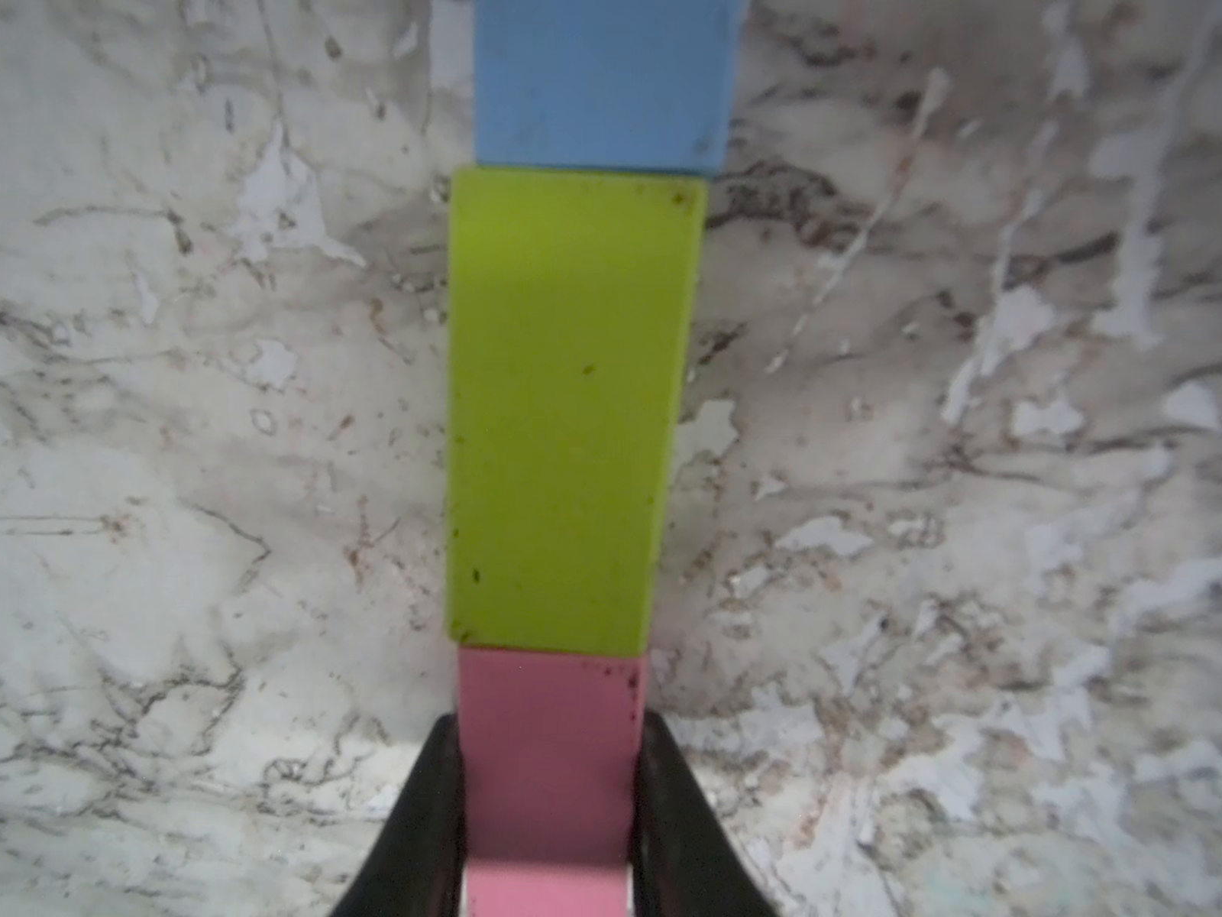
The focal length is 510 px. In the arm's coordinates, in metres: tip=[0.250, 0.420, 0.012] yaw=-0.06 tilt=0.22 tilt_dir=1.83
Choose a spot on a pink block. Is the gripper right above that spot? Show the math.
Pink block: at (550, 717)
Going straight down, the gripper lands at: (539, 748)
Error right in the picture ≈ 0.003 m
Error up in the picture ≈ 0.017 m
Picture right, in the arm's axes = (cos(yaw), sin(yaw)) = (cos(-0.06), sin(-0.06)) = (0.998, -0.060)
Picture up, in the arm's axes = (-sin(yaw), cos(yaw)) = (0.060, 0.998)
Move = error right × picture right + error up × picture up = 0.003 × (0.998, -0.060) + 0.017 × (0.060, 0.998) = (0.004, 0.017) m
Target = tip + move = (0.250, 0.420) + (0.004, 0.017) = (0.254, 0.437) m
Distance to move = √(0.004² + 0.017²) = 0.017 m
Lined up (within 0.02 m)? 0.017 < 0.02, so yes
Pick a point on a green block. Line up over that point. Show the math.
Green block: at (575, 250)
Going straight down, the gripper lands at: (539, 748)
Error right in the picture ≈ 0.004 m
Error up in the picture ≈ 0.079 m
Picture right, in the arm's axes = (cos(yaw), sin(yaw)) = (cos(-0.06), sin(-0.06)) = (0.998, -0.060)
Picture up, in the arm's axes = (-sin(yaw), cos(yaw)) = (0.060, 0.998)
Move = error right × picture right + error up × picture up = 0.004 × (0.998, -0.060) + 0.079 × (0.060, 0.998) = (0.009, 0.079) m
Target = tip + move = (0.250, 0.420) + (0.009, 0.079) = (0.259, 0.499) m
Distance to move = √(0.009² + 0.079²) = 0.080 m
Lined up already (within 0.02 m)? 0.080 ≥ 0.02, so no
